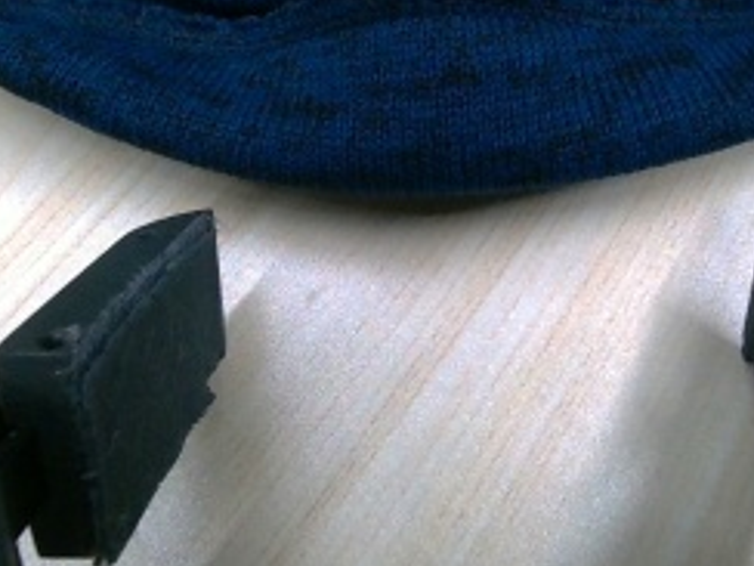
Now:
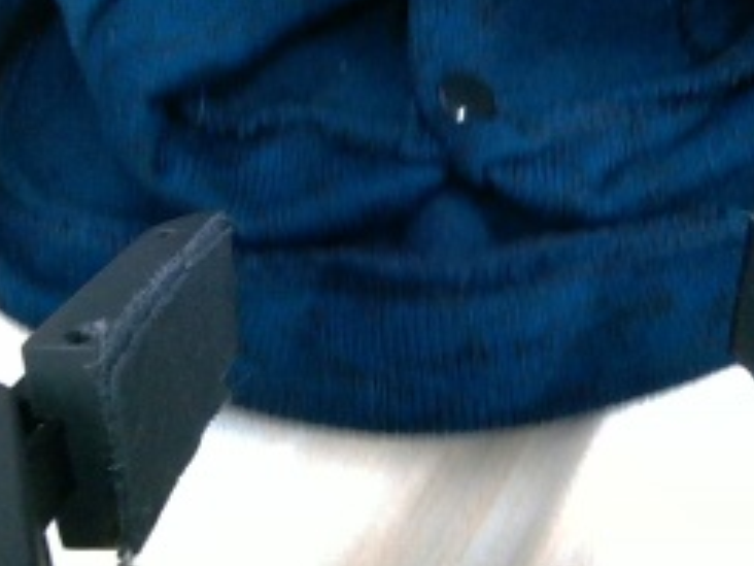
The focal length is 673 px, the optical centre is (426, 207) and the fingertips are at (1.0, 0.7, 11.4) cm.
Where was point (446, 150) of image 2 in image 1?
out of view
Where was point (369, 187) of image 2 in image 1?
out of view
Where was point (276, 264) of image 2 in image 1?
[249, 24]
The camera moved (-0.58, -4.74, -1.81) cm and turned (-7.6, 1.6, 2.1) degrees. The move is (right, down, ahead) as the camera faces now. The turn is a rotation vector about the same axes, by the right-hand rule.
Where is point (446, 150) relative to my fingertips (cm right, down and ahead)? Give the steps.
In image 1: out of view, so can't triangulate
Depth by eye ≈ 12.3 cm
Right of the camera = (x − centre x) × depth / focal length = (446 − 426) × 12.3 / 673 = 0.4 cm
Down from the camera = (y − centre y) × depth / focal length = (150 − 207) × 12.3 / 673 = -1.0 cm
Offset = (right, down, depth) − fingertips = (0.4, -1.0, 12.3) − (1.0, 0.7, 11.4) = (-0.6, -1.7, 0.9) cm
If I closed now, would that point be between the fingertips? maybe
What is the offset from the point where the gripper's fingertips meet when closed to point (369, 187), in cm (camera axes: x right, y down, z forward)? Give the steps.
In image 1: out of view, so can't triangulate
Depth by eye ≈ 12.1 cm
Right of the camera = (x − centre x) × depth / focal length = (369 − 426) × 12.1 / 673 = -1.0 cm
Down from the camera = (y − centre y) × depth / focal length = (187 − 207) × 12.1 / 673 = -0.4 cm
Offset = (right, down, depth) − fingertips = (-1.0, -0.4, 12.1) − (1.0, 0.7, 11.4) = (-2.0, -1.1, 0.7) cm
If I closed now, would that point be between the fingertips? maybe
